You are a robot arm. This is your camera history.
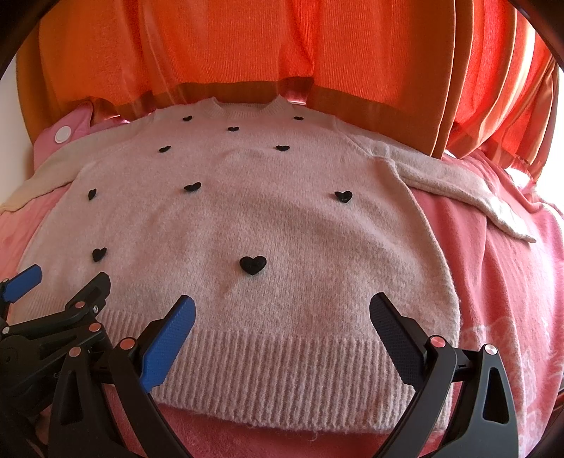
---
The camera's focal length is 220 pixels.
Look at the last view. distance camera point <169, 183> Maybe 23.4 centimeters.
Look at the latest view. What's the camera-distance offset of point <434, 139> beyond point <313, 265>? Close to 16.5 centimeters.
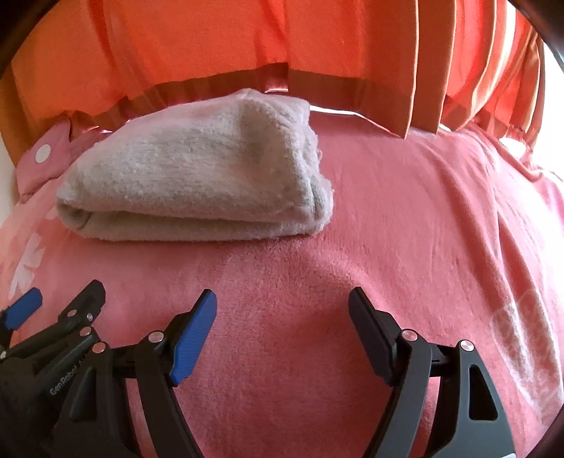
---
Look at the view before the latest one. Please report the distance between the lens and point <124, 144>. The depth is 31.9 centimeters.
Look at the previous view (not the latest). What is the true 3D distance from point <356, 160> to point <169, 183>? About 25.3 centimeters.
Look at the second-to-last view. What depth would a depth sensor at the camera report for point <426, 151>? Maybe 35.8 centimeters.
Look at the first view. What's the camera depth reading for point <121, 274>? It's roughly 14.9 centimeters from the lens.
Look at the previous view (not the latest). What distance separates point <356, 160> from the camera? Estimated at 28.5 centimeters.
